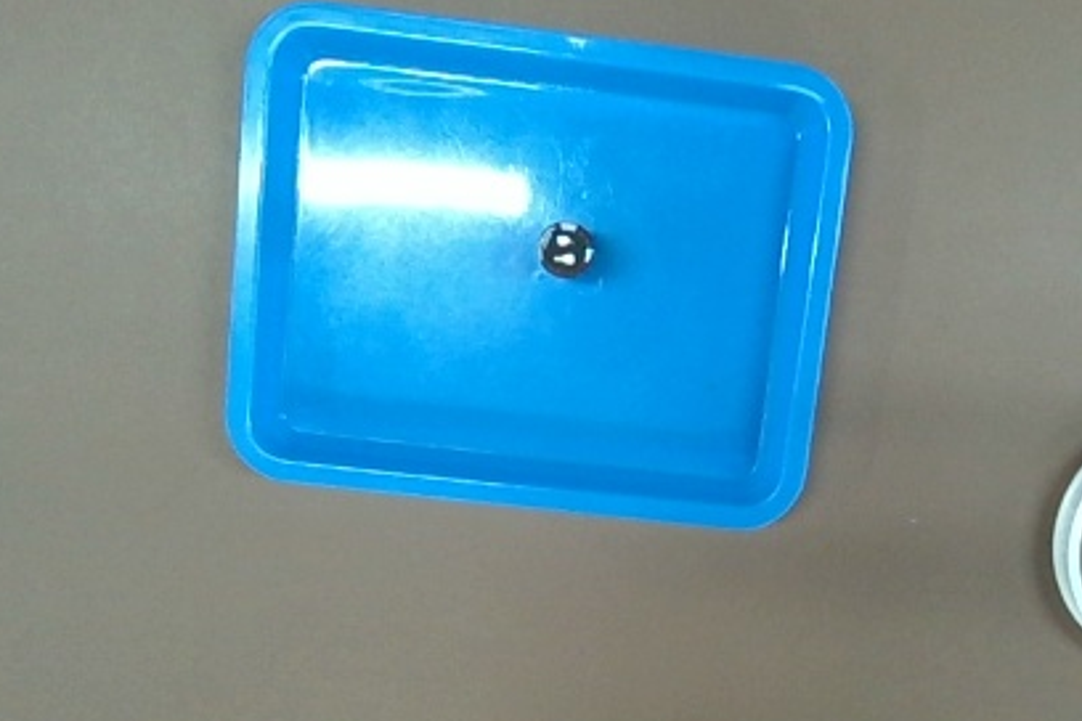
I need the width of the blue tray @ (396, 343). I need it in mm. About 334 millimetres.
